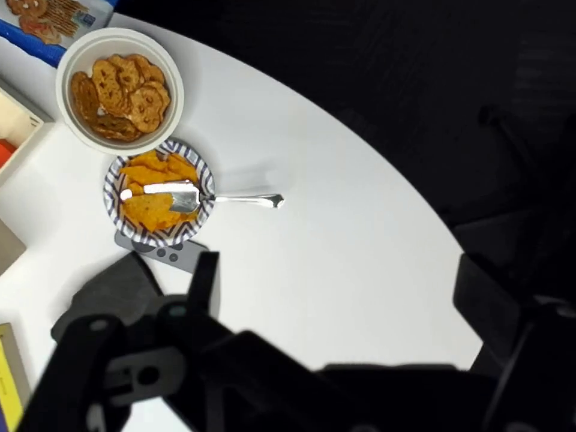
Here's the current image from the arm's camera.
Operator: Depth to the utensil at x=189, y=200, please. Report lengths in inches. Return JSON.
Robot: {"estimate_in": 24.5}
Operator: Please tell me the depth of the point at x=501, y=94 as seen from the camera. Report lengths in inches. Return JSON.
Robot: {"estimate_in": 64.3}
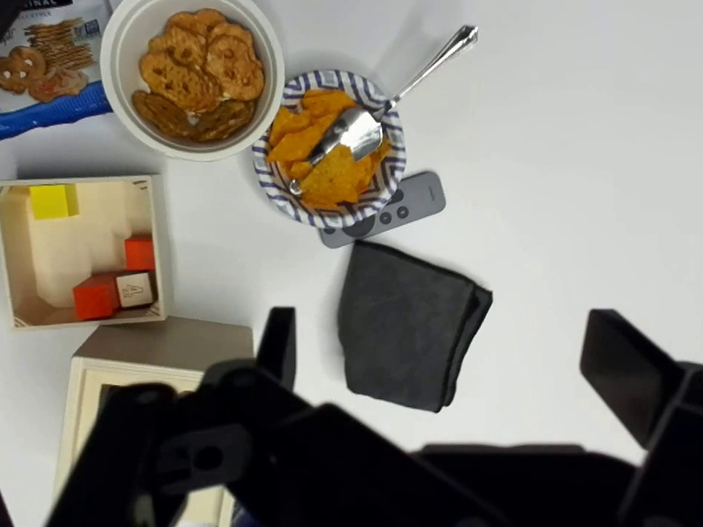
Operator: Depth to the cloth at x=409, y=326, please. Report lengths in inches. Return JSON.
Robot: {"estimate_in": 22.6}
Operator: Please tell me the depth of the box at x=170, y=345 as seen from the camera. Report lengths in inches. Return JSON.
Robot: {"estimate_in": 18.4}
